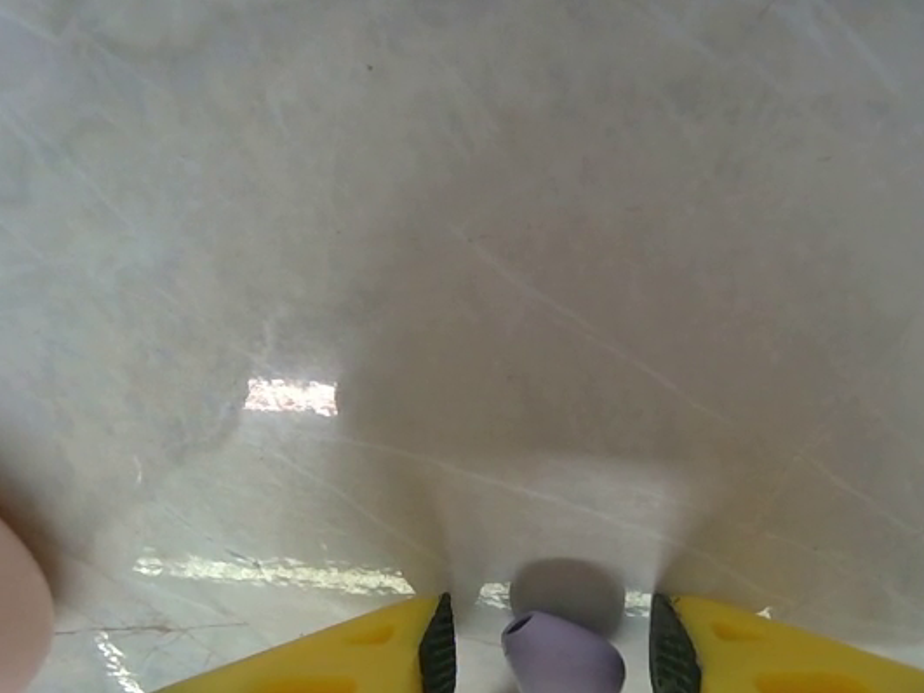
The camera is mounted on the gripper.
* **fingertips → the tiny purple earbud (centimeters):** 0.6
